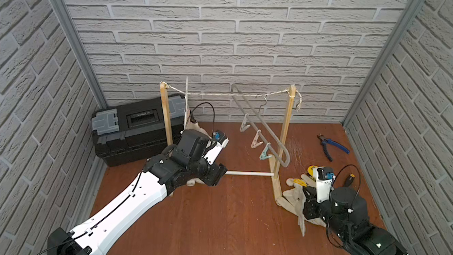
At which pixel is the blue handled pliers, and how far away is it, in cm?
(324, 141), 114.0 cm
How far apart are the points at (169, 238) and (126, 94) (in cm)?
68.2
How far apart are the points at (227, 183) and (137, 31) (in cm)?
68.3
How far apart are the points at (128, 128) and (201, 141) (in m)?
0.494
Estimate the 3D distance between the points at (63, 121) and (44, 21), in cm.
32.2
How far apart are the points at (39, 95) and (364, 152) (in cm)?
128.4
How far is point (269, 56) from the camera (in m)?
1.005
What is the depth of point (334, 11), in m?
0.862
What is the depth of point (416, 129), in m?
0.828
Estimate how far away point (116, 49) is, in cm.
98.2
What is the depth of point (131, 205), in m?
0.466
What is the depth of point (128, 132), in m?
0.954
